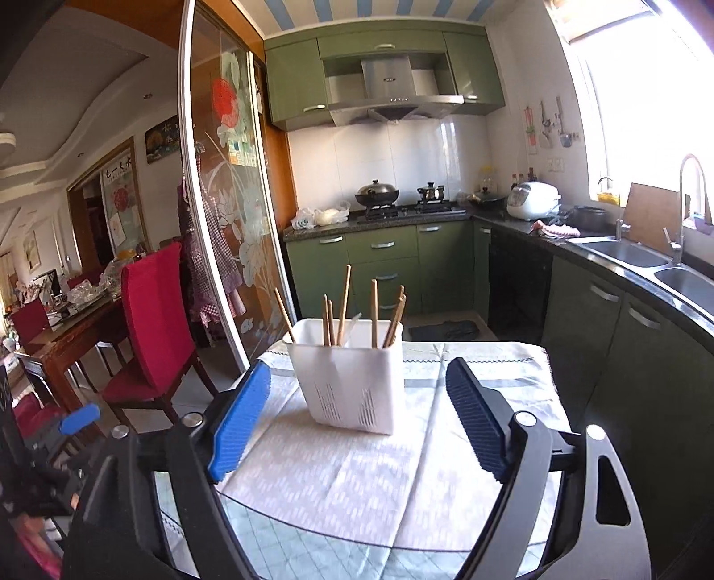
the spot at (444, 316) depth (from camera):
2.0 m.
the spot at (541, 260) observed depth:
0.9 m.
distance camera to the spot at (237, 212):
1.2 m.
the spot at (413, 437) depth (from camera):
0.3 m.
